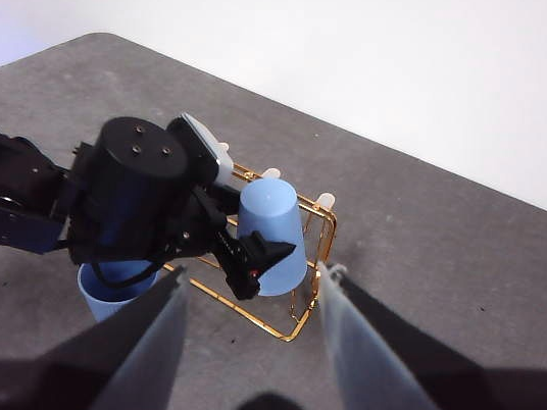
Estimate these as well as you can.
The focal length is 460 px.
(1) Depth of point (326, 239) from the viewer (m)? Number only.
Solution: 0.547
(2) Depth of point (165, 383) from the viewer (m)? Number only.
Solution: 0.108
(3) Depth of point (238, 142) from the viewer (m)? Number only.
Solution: 0.853
